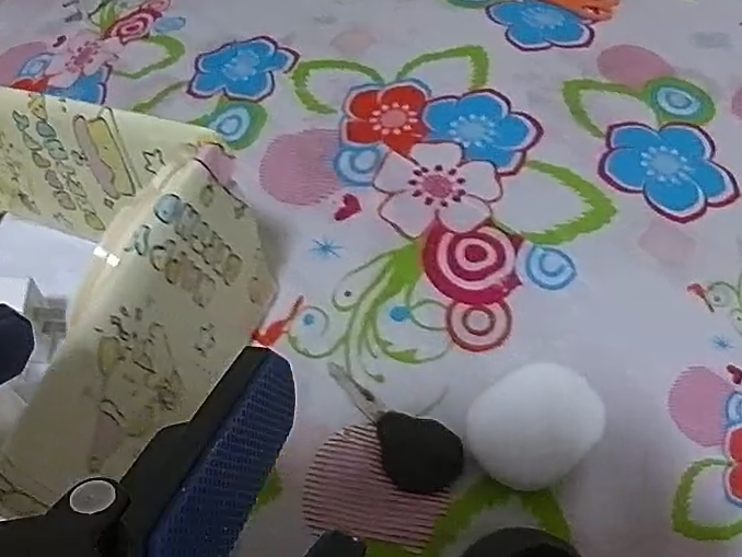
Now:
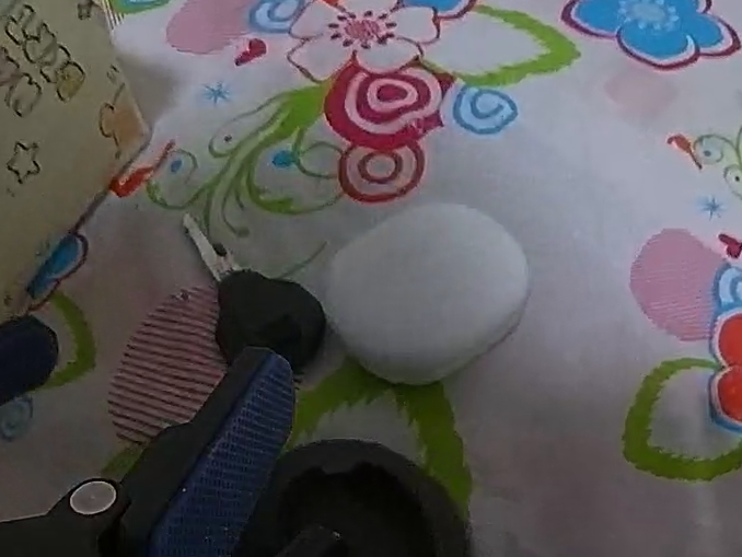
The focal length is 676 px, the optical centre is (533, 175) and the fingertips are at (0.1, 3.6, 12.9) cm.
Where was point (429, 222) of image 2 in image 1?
[535, 379]
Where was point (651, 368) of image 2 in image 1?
[686, 467]
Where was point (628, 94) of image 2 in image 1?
[657, 248]
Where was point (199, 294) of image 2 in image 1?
[359, 431]
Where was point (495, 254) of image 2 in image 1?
[581, 400]
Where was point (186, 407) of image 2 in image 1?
[370, 518]
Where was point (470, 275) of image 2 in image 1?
[566, 416]
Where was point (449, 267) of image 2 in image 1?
[551, 411]
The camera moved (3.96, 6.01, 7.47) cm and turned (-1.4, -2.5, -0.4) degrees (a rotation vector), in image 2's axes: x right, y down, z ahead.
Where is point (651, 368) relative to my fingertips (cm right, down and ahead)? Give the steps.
Match in image 1: (686, 467)
Lens distortion: too large to triangulate
Depth ≈ 17.3 cm
Right of the camera ≈ 3.2 cm
Down from the camera ≈ 5.1 cm
Offset = (right, down, depth) − fingertips = (3.2, 5.1, 17.3) − (0.1, 3.6, 12.9) = (3.1, 1.5, 4.4) cm
Between the fingers? no
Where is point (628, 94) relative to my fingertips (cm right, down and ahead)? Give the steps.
Match in image 1: (657, 248)
Lens distortion: small
Corrected for the turn = (657, 248) rotated by (1.4, 2.5, 0.4) degrees = (687, 233)
Disparity in y = 233 − 94 = 139 px
Pixels from centre = 233 − 175 = 58 px
Depth = (focal length × move down − pixels from centre × move ahead) / disparity = (676 × 6.01 − 58 × 7.47) / 139 = (4062.76 − 433.26) / 139 = 3629.5 / 139 = 26.1 cm
Right of the camera = (x − centre x) × depth / focal length = (628 − 533) × 26.1 / 676 = 3.7 cm
Down from the camera = (y − centre y) × depth / focal length = (94 − 175) × 26.1 / 676 = -3.1 cm
Offset = (right, down, depth) − fingertips = (3.7, -3.1, 26.1) − (0.1, 3.6, 12.9) = (3.6, -6.7, 13.2) cm
Between the fingers? no
